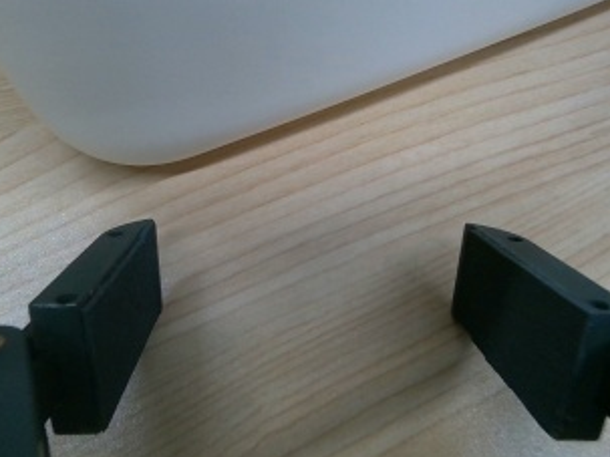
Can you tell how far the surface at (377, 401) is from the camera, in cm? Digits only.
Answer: 9.9
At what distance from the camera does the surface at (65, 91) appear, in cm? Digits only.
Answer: 8.7
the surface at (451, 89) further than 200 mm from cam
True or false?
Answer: False.
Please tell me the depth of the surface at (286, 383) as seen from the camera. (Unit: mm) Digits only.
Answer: 98
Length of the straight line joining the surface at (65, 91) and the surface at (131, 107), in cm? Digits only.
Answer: 1.4
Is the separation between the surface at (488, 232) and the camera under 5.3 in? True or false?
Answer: True.
